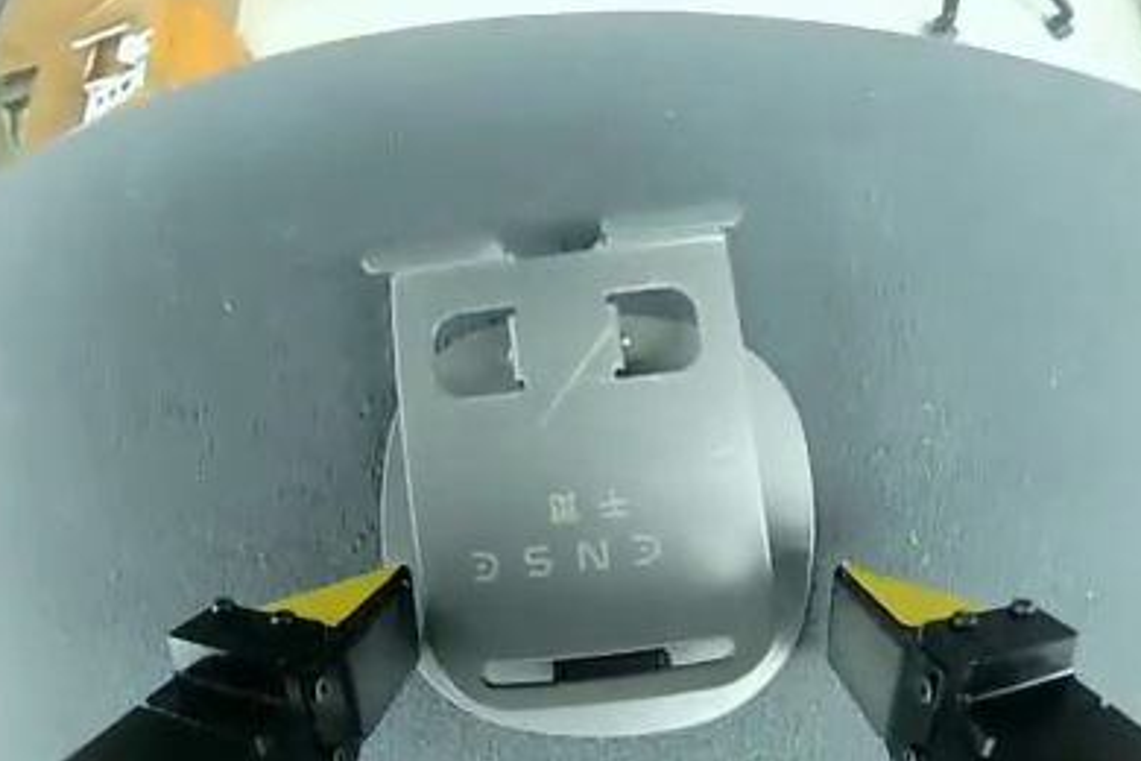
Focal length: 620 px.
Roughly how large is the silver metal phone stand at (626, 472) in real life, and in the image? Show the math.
Real size ≈ 8.6 cm
Edges: (385, 490), (808, 460)
Size in the image = √((808 - 385)² + (490 - 460)²) = 424 px
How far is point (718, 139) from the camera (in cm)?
13.0
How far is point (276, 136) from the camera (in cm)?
12.9
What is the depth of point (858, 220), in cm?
12.8
